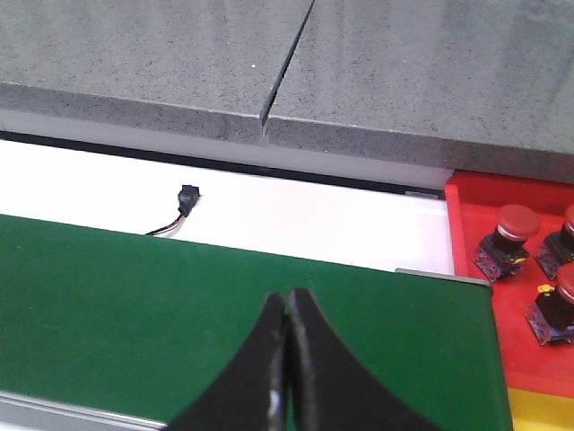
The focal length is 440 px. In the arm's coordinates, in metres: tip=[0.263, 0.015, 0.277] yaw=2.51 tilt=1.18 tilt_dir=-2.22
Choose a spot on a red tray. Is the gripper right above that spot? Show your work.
Red tray: pixel (539, 368)
Where the gripper would land: below the picture
Offset right in the picture ≈ 0.218 m
Offset up in the picture ≈ 0.120 m
Picture right, in the arm's axes = (cos(yaw), sin(yaw)) = (cos(2.51), sin(2.51)) = (-0.807, 0.590)
Picture up, in the arm's axes = (-sin(yaw), cos(yaw)) = (-0.590, -0.807)
Move = offset right × picture right + offset up × picture up = 0.218 × (-0.807, 0.590) + 0.120 × (-0.590, -0.807) = (-0.247, 0.032) m
Target = tip + move = (0.263, 0.015) + (-0.247, 0.032) = (0.016, 0.047) m
Length of the move = √((-0.247)² + 0.032²) = 0.249 m
Lined up (within 0.02 m)? 0.249 ≥ 0.02, so no
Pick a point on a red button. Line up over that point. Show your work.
Red button: pixel (518, 220)
Where the gripper would land: below the picture
Offset right in the picture ≈ 0.210 m
Offset up in the picture ≈ 0.219 m
Picture right, in the arm's axes = (cos(yaw), sin(yaw)) = (cos(2.51), sin(2.51)) = (-0.807, 0.590)
Picture up, in the arm's axes = (-sin(yaw), cos(yaw)) = (-0.590, -0.807)
Move = offset right × picture right + offset up × picture up = 0.210 × (-0.807, 0.590) + 0.219 × (-0.590, -0.807) = (-0.299, -0.053) m
Target = tip + move = (0.263, 0.015) + (-0.299, -0.053) = (-0.036, -0.038) m
Length of the move = √((-0.299)² + (-0.053)²) = 0.304 m
Lined up before the move (within 0.02 m)? 0.304 ≥ 0.02, so no
